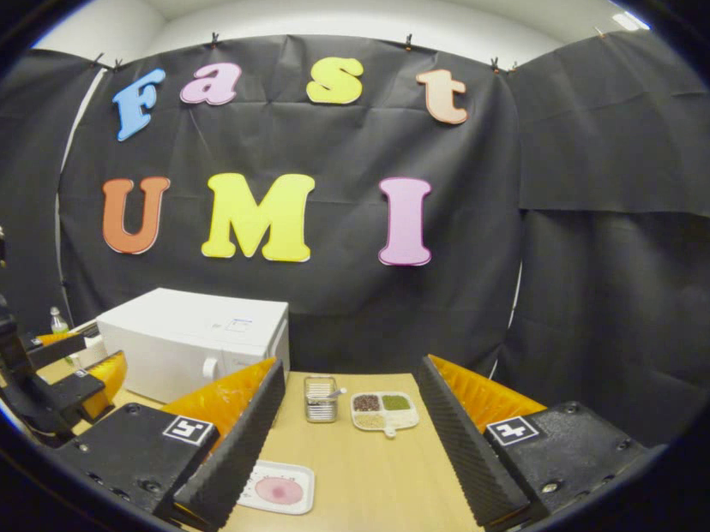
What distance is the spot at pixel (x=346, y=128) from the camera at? 81.5 centimeters.
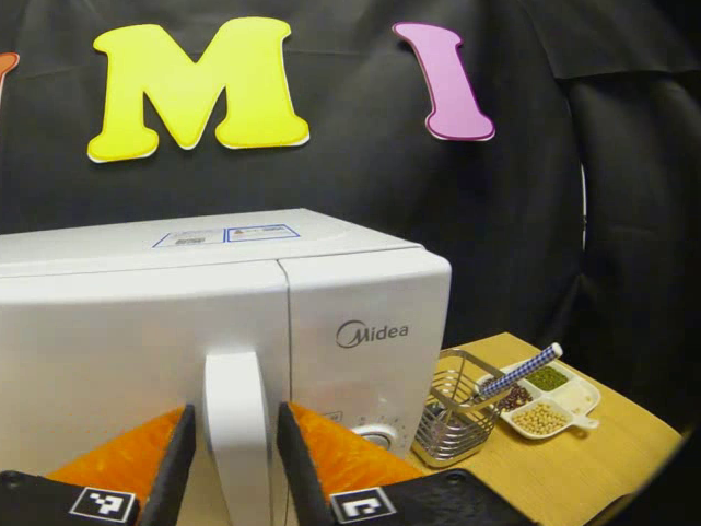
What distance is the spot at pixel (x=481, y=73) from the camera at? 62.2 centimeters.
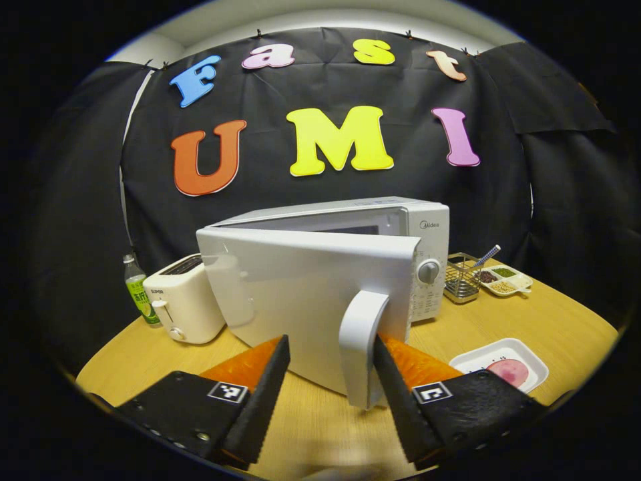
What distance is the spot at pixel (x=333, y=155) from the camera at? 66.3 centimeters.
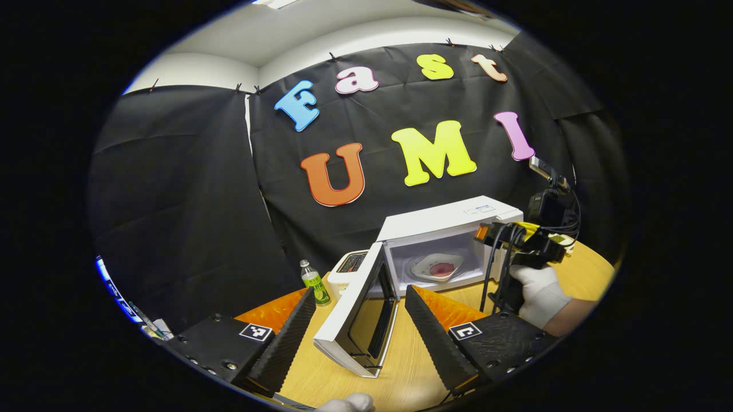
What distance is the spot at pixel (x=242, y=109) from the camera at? 70.7 centimeters.
